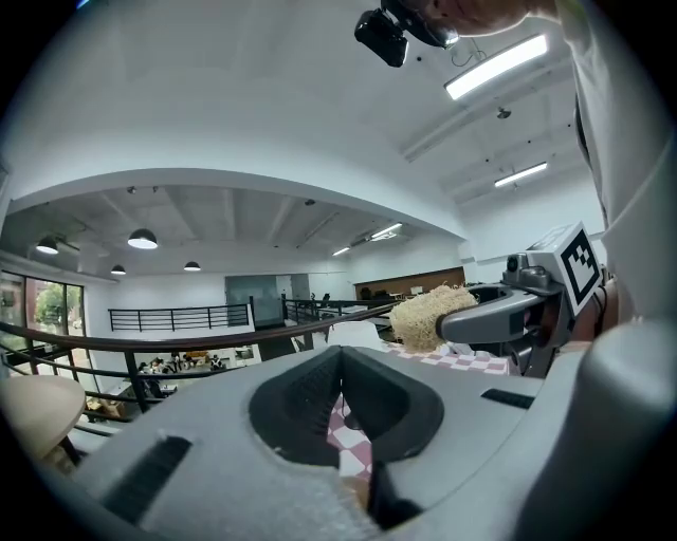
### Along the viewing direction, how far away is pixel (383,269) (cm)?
635.9 cm

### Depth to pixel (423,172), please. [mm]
2881 mm

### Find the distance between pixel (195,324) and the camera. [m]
4.629 m

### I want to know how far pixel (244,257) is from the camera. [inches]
222.2 in

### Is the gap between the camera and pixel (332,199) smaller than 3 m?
yes

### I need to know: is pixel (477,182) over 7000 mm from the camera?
no

